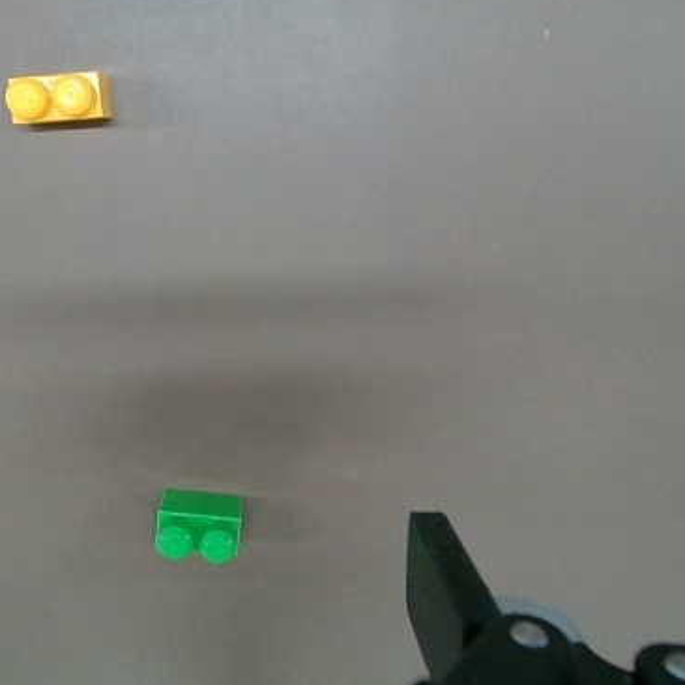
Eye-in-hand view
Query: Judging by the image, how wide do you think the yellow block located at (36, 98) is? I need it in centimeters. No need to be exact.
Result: 3 centimeters
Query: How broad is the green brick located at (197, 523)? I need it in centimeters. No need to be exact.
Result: 6 centimeters
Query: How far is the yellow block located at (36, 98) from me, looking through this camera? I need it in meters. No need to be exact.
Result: 0.50 meters
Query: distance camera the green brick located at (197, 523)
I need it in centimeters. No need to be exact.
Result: 54 centimeters
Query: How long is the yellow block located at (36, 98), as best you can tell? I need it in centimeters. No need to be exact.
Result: 7 centimeters
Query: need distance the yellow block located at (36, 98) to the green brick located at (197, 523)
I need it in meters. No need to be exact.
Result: 0.33 meters
